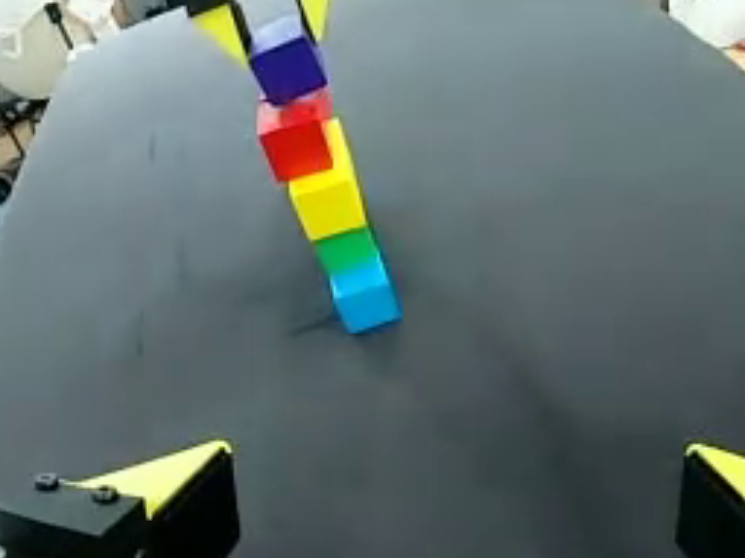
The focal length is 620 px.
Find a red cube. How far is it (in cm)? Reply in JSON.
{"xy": [293, 135], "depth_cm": 28.3}
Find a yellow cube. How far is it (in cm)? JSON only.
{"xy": [325, 200], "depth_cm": 29.4}
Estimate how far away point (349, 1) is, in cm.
68.9
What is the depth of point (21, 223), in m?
0.474
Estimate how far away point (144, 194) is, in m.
0.469
